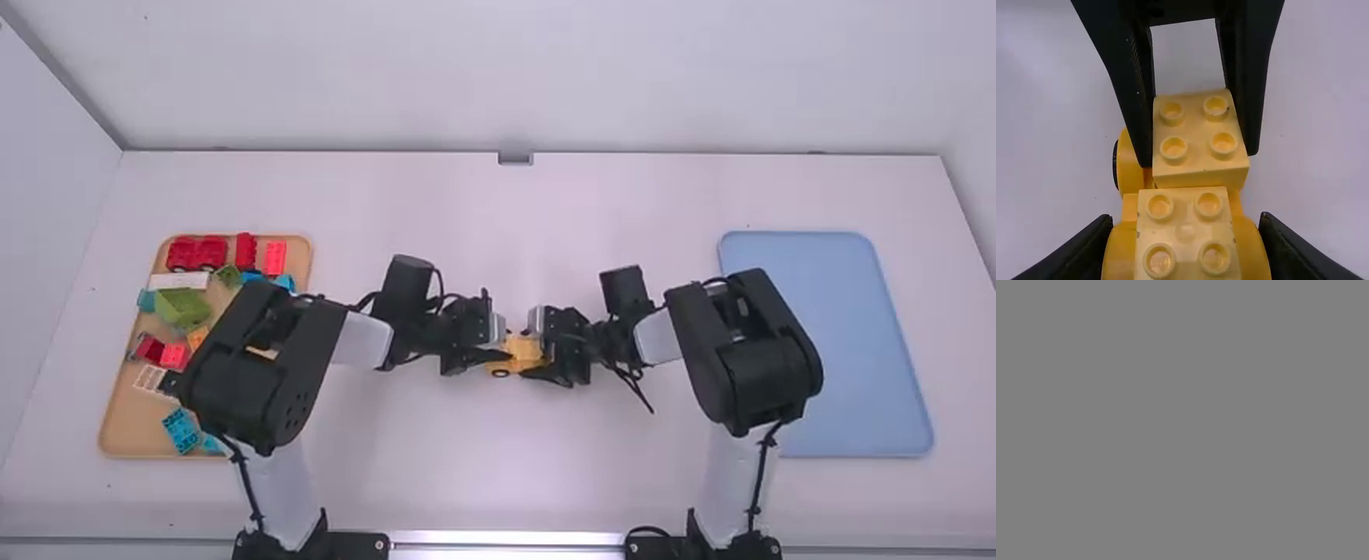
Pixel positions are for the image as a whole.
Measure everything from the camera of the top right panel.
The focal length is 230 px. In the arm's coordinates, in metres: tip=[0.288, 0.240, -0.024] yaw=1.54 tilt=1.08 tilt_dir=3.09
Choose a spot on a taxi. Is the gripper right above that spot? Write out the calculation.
Taxi: pixel (1249, 254)
Where the gripper would land: (1184, 226)
Offset right in the image ≈ 0.021 m
Offset up in the image ≈ -0.013 m
Image right, in the arm's axes = (cos(yaw), sin(yaw)) = (cos(1.54), sin(1.54)) = (0.031, 1.000)
Image up, in the arm's axes = (-sin(yaw), cos(yaw)) = (-1.000, 0.031)
Move = offset right · image right + offset up · image up = 0.021 · (0.031, 1.000) + (-0.013) · (-1.000, 0.031) = (0.014, 0.021) m
New position = tip + move = (0.288, 0.240) + (0.014, 0.021) = (0.302, 0.261) m
Length of the move = √(0.014² + 0.021²) = 0.025 m
Lined up (within 0.02 m)? 0.025 ≥ 0.02, so no
